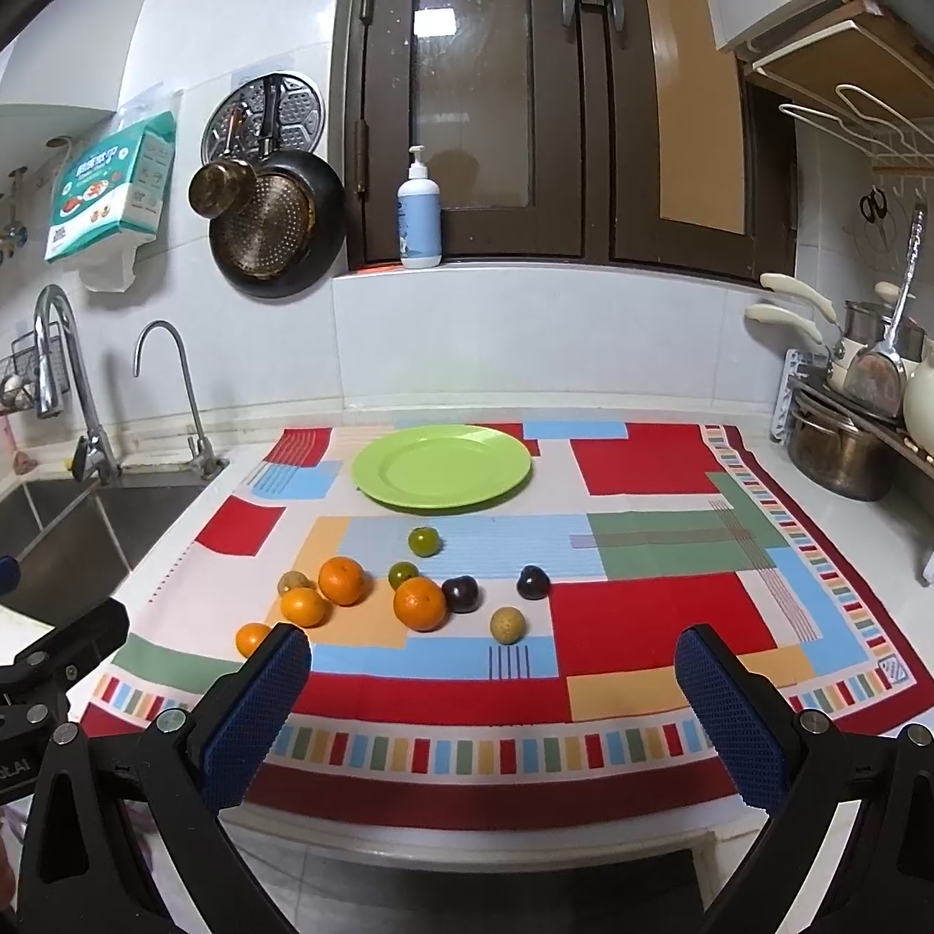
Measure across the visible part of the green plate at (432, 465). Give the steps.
True size ≈ 21.9 cm
Edges: (351, 471), (530, 463)
Size in the image = √((530 − 351)² + (471 − 463)²) = 179 px
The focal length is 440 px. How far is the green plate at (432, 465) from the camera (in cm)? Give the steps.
Distance from the camera = focal length × true size / size in the image = 440 × 21.9 / 179 = 53.8 cm
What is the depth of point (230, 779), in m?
0.06
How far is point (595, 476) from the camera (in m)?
0.54
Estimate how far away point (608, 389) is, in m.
0.65
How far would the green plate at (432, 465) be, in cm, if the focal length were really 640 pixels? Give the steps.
Distance from the camera = focal length × true size / size in the image = 640 × 21.9 / 179 = 78.3 cm
